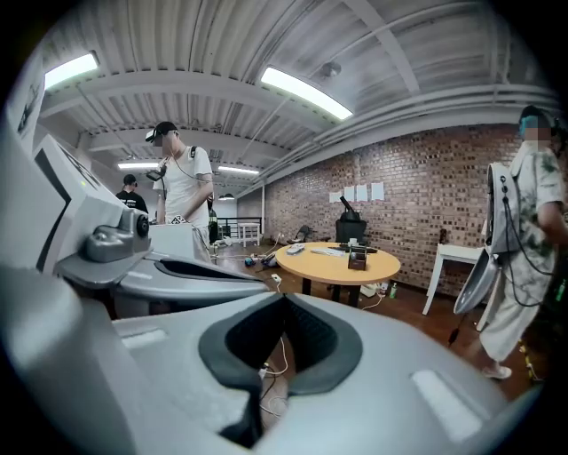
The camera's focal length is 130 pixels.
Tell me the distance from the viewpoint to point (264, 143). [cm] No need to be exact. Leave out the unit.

324

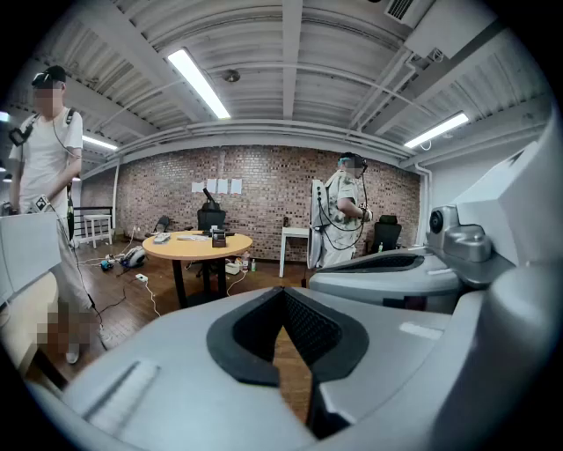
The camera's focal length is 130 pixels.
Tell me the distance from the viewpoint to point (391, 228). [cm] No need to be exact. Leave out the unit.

207

